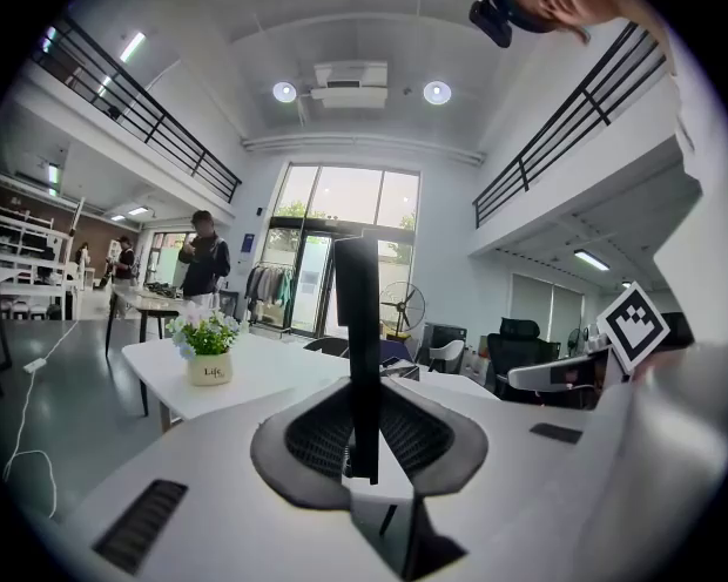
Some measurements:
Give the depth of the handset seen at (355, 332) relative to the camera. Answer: The depth is 0.098 m.
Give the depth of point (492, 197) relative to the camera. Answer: The depth is 2.905 m.
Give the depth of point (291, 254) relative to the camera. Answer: The depth is 3.876 m.
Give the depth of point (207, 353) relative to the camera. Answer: The depth is 0.321 m.
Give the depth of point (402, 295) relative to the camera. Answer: The depth is 2.975 m.
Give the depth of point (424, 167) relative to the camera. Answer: The depth is 3.710 m.
